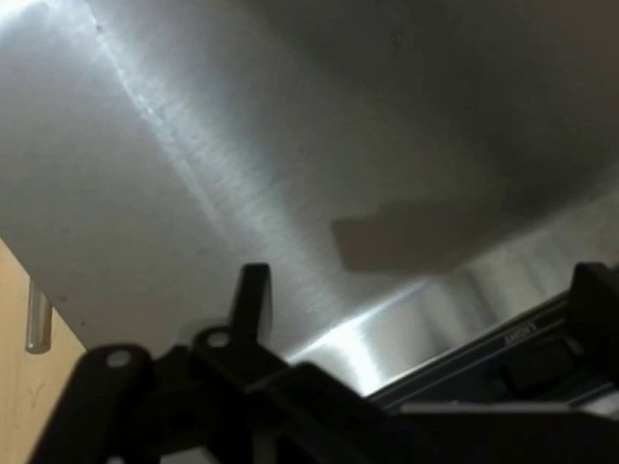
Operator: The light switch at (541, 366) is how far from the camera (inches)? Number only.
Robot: 6.4
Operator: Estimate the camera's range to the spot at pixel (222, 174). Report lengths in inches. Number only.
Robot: 6.8
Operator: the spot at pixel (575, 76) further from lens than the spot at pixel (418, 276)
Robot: no
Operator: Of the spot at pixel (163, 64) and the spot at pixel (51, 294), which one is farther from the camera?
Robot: spot at pixel (51, 294)
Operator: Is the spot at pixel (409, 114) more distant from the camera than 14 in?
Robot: no
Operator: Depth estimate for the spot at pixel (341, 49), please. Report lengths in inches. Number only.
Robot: 5.9
